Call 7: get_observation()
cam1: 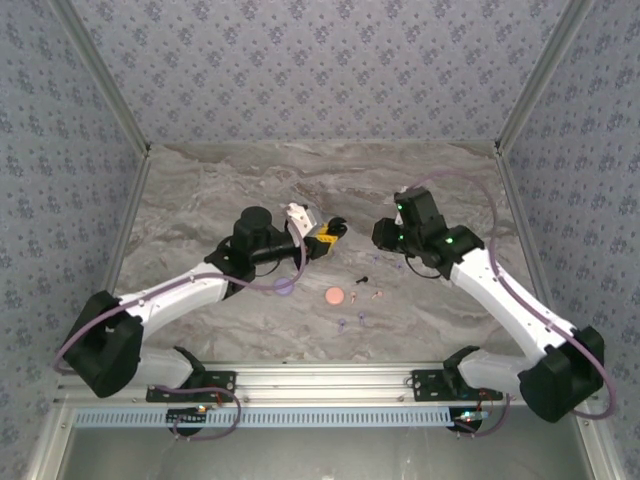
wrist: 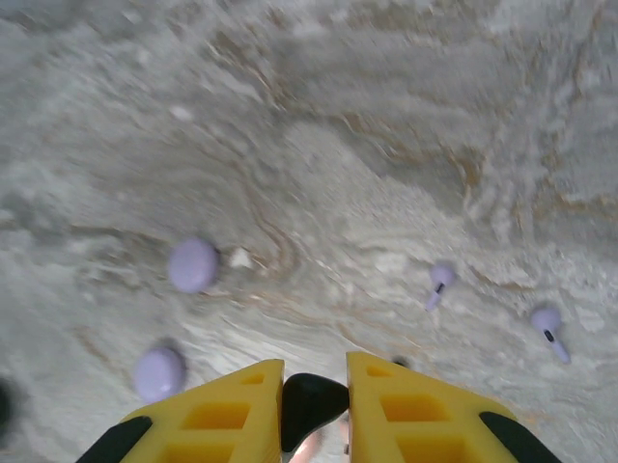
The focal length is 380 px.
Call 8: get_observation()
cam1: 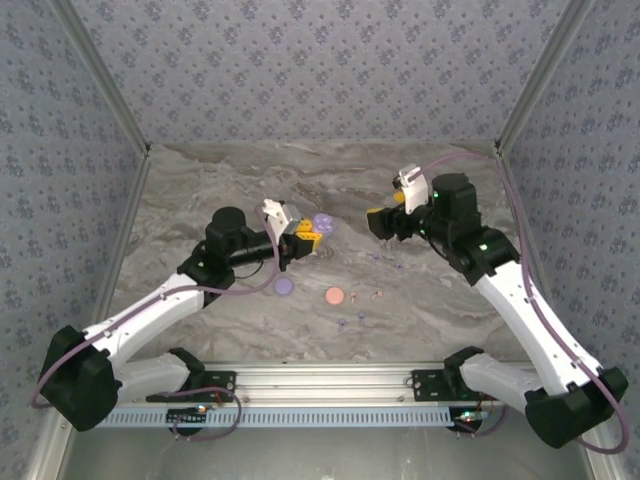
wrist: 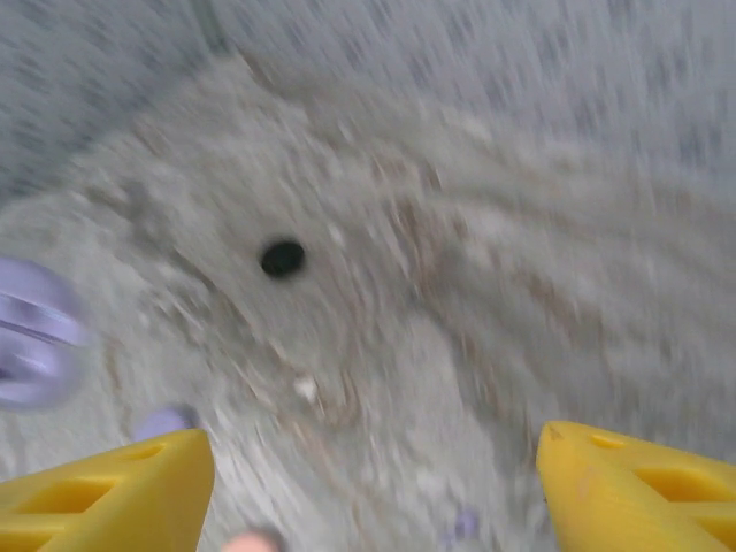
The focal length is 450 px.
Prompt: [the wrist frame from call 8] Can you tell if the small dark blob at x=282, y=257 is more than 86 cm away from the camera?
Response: No.

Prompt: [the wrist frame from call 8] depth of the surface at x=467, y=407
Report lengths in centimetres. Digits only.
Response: 38.1

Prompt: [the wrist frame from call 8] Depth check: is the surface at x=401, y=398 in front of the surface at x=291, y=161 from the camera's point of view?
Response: Yes.

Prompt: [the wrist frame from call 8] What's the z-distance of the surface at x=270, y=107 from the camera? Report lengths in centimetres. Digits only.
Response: 67.3

